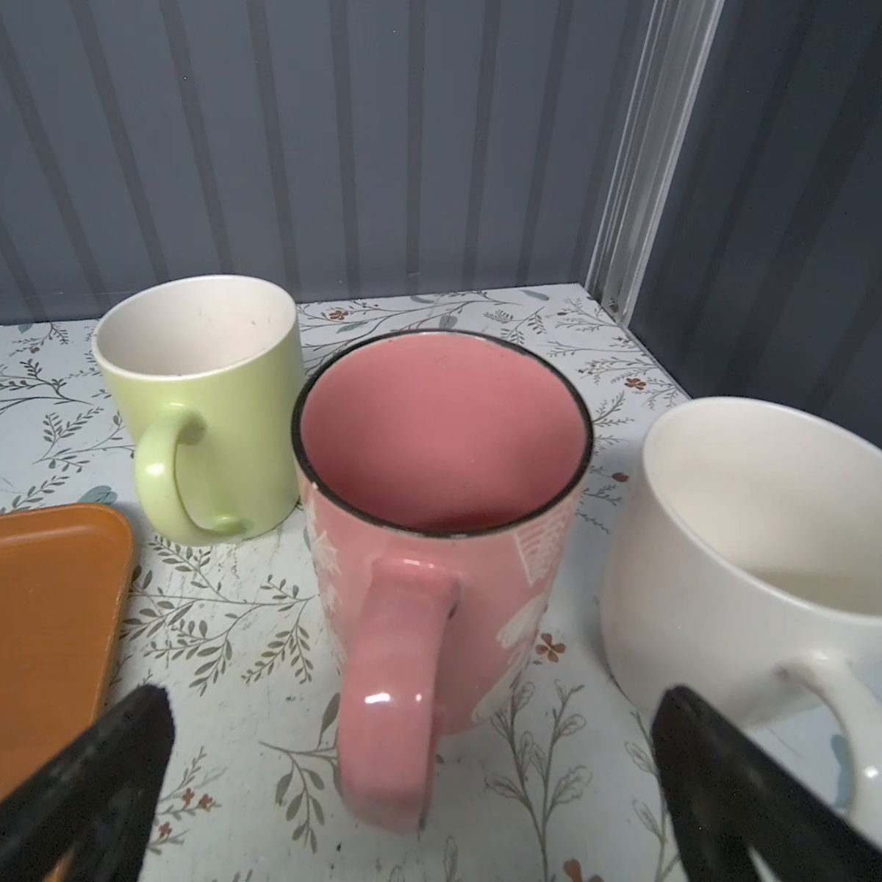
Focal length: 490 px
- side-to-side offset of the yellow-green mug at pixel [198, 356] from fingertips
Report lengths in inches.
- 4.5 in left.
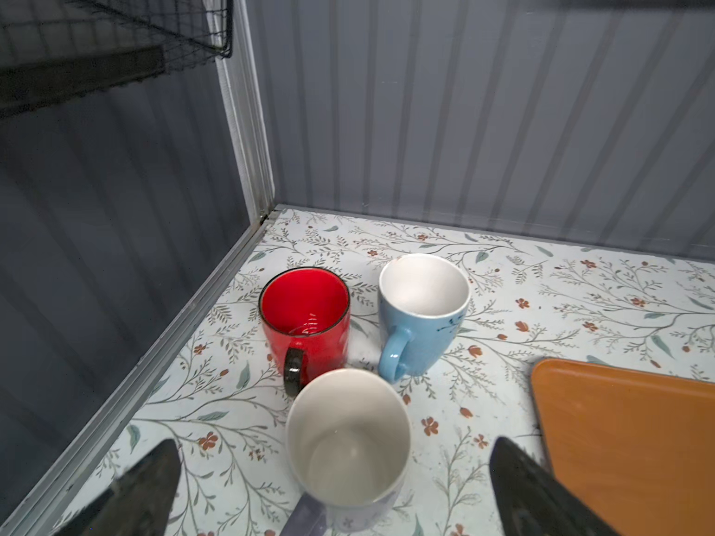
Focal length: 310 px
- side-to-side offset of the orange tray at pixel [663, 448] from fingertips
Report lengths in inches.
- 11.3 in right.
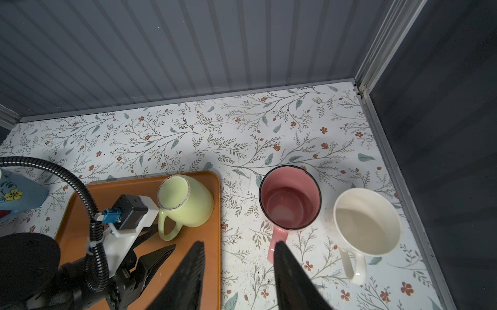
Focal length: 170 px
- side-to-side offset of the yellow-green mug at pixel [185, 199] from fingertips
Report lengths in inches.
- 3.6 in left.
